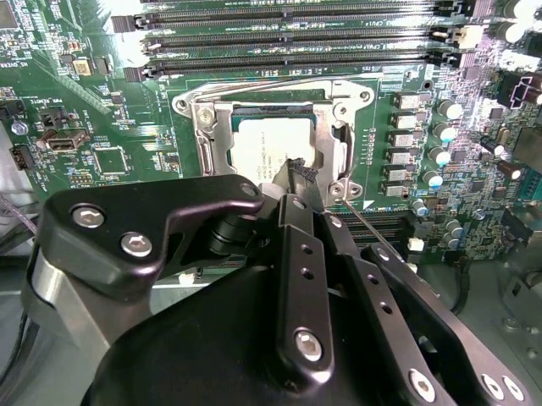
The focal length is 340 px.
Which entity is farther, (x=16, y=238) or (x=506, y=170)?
(x=16, y=238)

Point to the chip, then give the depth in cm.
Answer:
(262, 149), 17.7 cm

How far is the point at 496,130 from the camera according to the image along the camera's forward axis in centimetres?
18.4

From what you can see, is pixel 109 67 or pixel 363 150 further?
pixel 363 150

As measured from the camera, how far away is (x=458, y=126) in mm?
182

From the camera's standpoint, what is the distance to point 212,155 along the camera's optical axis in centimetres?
18.2

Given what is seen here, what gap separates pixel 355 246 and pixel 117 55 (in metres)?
0.140

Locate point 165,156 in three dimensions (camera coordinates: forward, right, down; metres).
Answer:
(0.187, -0.058, -0.024)

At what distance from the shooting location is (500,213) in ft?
0.701

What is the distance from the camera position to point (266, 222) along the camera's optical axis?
0.116m

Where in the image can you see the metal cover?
(203, 136)

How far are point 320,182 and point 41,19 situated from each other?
15.2cm

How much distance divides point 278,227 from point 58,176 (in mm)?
153

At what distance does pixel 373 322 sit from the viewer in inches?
3.15

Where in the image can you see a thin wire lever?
(373, 229)

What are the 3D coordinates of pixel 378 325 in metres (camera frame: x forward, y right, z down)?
(0.079, 0.026, 0.030)

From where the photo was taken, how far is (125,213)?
0.080 meters

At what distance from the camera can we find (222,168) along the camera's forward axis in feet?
0.607

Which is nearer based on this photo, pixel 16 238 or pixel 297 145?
pixel 297 145

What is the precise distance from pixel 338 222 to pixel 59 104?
15.2cm
